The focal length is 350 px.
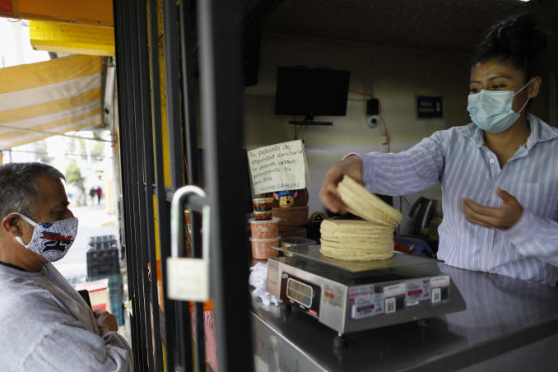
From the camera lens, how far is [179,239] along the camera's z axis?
610 millimetres

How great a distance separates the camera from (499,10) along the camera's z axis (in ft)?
13.6

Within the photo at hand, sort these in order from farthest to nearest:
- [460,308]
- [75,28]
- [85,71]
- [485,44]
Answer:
[85,71] > [75,28] > [485,44] > [460,308]

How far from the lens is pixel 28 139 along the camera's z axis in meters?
5.08

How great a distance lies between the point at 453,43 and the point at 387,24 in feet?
5.07

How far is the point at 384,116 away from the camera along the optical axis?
548 centimetres

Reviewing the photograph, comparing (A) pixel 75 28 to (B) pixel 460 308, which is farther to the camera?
(A) pixel 75 28

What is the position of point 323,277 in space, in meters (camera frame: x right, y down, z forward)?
(0.12, 0.25, 0.95)

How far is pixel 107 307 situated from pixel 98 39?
8.33ft

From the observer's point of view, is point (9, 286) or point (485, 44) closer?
point (9, 286)

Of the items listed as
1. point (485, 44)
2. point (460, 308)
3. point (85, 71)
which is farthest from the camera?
point (85, 71)

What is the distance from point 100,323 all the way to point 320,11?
3.73m

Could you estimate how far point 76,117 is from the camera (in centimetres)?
557

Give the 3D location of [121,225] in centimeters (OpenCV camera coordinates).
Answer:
(-252, 64, 566)

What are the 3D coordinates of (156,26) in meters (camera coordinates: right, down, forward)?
(-0.36, -0.47, 1.04)

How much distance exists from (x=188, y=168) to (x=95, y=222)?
16.5 metres

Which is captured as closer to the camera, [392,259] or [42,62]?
[392,259]

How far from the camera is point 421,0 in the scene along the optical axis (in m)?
3.71

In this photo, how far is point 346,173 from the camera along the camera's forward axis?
4.65 ft

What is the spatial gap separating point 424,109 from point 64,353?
5.75 metres

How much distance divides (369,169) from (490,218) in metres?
0.50

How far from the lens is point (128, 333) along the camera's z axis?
3.62 m

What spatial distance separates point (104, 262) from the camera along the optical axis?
505 centimetres
